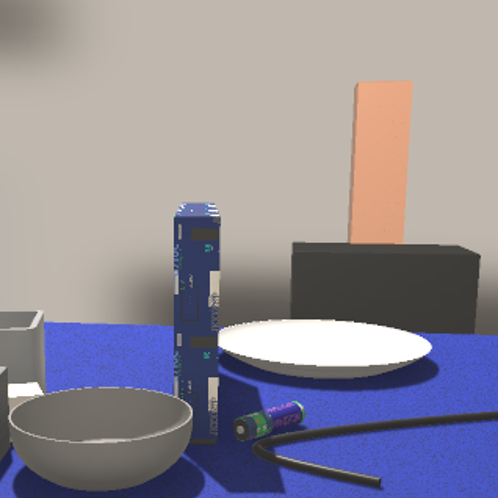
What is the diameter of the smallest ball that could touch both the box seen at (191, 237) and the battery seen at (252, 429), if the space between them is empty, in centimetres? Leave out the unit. 1.2
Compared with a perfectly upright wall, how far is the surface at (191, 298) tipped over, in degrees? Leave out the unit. 0
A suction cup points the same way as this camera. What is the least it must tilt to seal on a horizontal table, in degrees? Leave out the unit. 84
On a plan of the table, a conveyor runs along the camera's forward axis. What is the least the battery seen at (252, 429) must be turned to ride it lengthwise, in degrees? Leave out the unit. 43
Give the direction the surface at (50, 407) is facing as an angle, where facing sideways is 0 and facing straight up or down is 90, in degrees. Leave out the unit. 8
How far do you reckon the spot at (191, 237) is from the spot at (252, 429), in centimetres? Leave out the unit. 15.2
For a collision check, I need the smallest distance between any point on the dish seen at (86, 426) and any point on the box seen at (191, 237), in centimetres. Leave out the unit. 0.6
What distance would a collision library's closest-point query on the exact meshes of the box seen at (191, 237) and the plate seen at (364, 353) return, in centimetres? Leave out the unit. 1.1
